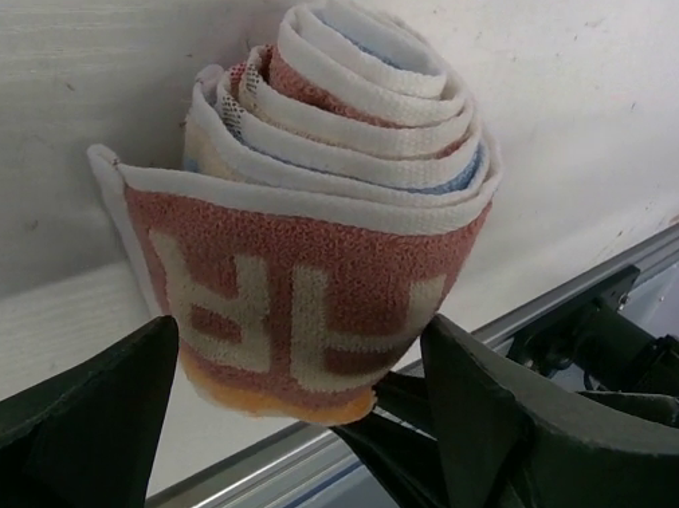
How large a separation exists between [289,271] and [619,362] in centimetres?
42.3

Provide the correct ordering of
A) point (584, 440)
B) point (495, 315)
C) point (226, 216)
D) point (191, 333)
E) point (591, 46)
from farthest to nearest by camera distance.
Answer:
point (495, 315)
point (591, 46)
point (191, 333)
point (226, 216)
point (584, 440)

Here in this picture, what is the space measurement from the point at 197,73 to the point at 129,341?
0.075 metres

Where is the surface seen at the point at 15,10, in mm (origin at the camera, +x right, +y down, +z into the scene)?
(-71, -54, 110)

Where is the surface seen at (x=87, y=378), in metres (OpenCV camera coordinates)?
(-0.046, 0.023, 0.096)

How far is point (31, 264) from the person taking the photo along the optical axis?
0.480 ft

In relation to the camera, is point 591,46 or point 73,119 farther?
point 591,46

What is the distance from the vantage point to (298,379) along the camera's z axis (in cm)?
14.5

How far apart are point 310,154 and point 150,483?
0.201 metres

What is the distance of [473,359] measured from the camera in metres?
0.106

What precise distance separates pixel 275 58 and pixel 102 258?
8.4 cm

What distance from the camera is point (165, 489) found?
255 millimetres

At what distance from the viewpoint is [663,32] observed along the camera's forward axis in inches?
12.00

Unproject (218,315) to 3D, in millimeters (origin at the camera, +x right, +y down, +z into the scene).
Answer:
(-31, 16, 134)

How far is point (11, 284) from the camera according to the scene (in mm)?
146

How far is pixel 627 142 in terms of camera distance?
1.193 feet

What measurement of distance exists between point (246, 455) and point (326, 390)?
0.525 ft

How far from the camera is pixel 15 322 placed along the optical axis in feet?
0.503

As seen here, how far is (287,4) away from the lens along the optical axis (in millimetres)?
149

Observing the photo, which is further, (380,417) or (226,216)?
(380,417)

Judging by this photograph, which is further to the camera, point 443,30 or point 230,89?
point 443,30

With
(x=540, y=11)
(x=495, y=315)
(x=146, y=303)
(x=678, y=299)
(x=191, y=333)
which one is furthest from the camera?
(x=678, y=299)
